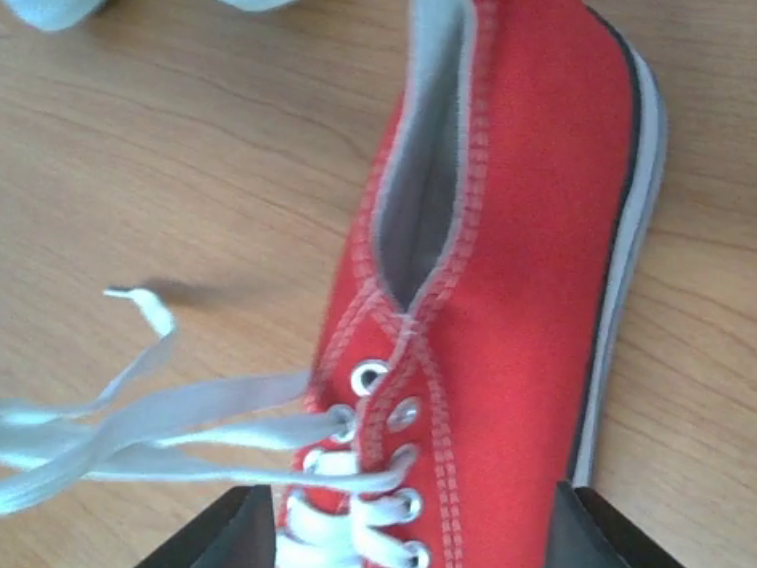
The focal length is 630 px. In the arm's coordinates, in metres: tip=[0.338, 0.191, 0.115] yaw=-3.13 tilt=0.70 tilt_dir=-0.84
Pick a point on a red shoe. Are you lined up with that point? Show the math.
Red shoe: at (496, 235)
Where the gripper would land, going straight down: (550, 444)
Gap right in the image ≈ -0.008 m
Gap up in the image ≈ 0.051 m
Image right, in the arm's axes = (cos(yaw), sin(yaw)) = (cos(-3.13), sin(-3.13)) = (-1.000, -0.012)
Image up, in the arm's axes = (-sin(yaw), cos(yaw)) = (0.012, -1.000)
Move = gap right × image right + gap up × image up = -0.008 × (-1.000, -0.012) + 0.051 × (0.012, -1.000) = (0.009, -0.051) m
Goal = tip + move = (0.338, 0.191) + (0.009, -0.051) = (0.347, 0.140) m
Length of the move = √(0.009² + (-0.051)²) = 0.052 m
Lined up (within 0.02 m)? 0.052 ≥ 0.02, so no
